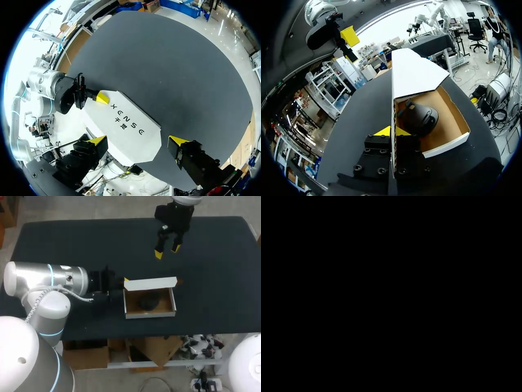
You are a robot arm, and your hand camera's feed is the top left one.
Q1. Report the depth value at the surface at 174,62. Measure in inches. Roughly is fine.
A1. 11 inches

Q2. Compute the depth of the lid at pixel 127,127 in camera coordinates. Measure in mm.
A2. 226 millimetres

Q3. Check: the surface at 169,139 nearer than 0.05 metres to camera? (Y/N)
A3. N

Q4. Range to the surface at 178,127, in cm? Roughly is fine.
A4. 28 centimetres

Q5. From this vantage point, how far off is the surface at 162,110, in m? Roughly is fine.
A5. 0.30 metres

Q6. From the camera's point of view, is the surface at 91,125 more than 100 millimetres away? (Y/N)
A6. Y

